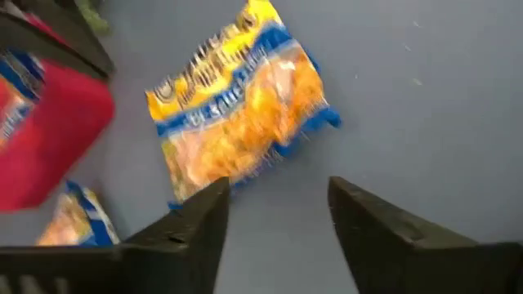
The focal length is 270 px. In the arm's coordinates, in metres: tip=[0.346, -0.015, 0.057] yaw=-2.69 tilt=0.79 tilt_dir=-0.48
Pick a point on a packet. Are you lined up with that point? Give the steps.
Packet: at (237, 114)
Spot straight below the gripper: (329, 197)
Gap right in the picture ≈ -0.040 m
Gap up in the picture ≈ 0.047 m
Picture right, in the arm's axes = (cos(yaw), sin(yaw)) = (cos(-2.69), sin(-2.69)) = (-0.900, -0.436)
Picture up, in the arm's axes = (-sin(yaw), cos(yaw)) = (0.436, -0.900)
Move = gap right × picture right + gap up × picture up = -0.040 × (-0.900, -0.436) + 0.047 × (0.436, -0.900) = (0.056, -0.025) m
Target = tip + move = (0.346, -0.015) + (0.056, -0.025) = (0.402, -0.040) m
Distance to move = √(0.056² + (-0.025)²) = 0.061 m
Lined up (within 0.02 m)? 0.061 ≥ 0.02, so no
